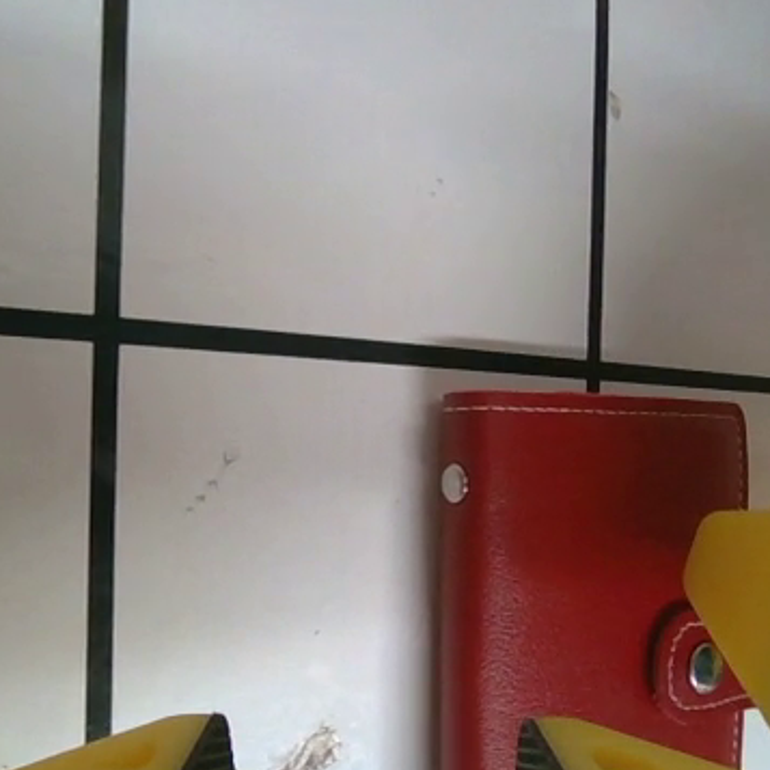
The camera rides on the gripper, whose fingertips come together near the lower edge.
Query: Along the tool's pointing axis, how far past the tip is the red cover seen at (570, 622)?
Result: roughly 5.4 cm
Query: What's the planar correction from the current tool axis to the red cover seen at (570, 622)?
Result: right: 3.6 cm; down: 2.4 cm
